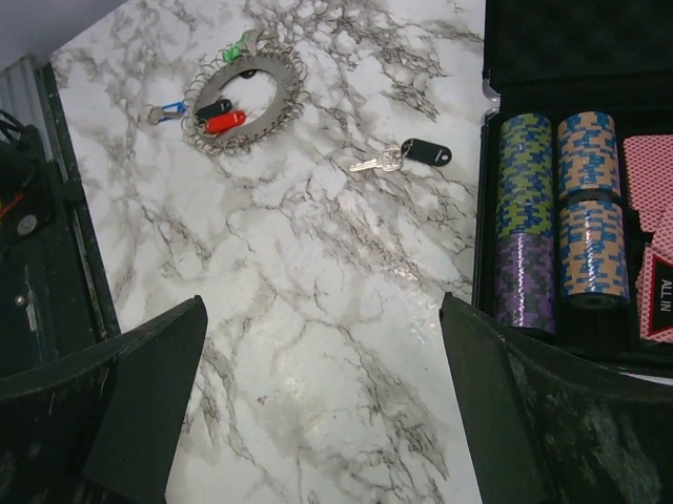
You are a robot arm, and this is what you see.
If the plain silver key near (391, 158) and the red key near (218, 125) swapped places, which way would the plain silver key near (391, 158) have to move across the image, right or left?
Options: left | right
left
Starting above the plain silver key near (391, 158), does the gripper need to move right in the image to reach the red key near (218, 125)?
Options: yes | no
no
